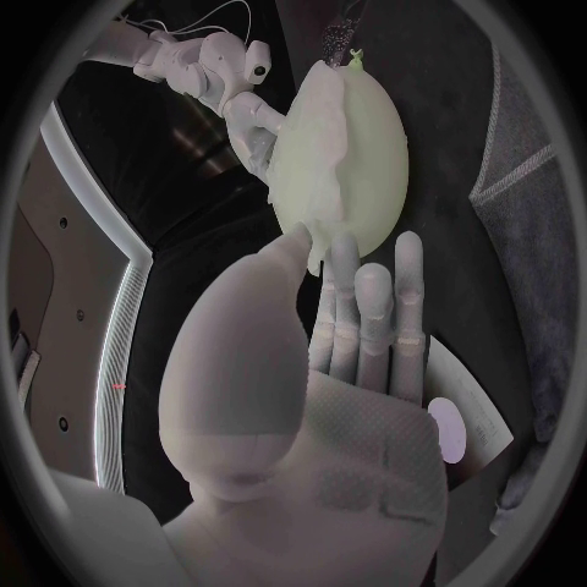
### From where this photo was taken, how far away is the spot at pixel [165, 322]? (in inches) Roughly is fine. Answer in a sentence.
The estimated depth of the spot at pixel [165, 322] from the camera is 31 in.

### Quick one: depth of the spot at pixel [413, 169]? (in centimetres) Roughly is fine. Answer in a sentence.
From the viewpoint of this photo, the spot at pixel [413, 169] is 12 cm away.

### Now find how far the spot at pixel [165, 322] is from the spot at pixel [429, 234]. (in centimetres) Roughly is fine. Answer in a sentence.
In the real scene, the spot at pixel [429, 234] and the spot at pixel [165, 322] are separated by 113 cm, point to point.

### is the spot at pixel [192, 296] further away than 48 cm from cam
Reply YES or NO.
YES

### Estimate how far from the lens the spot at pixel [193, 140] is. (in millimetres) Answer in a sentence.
The z-distance from the camera to the spot at pixel [193, 140] is 680 mm.

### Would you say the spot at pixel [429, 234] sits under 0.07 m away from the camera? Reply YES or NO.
NO

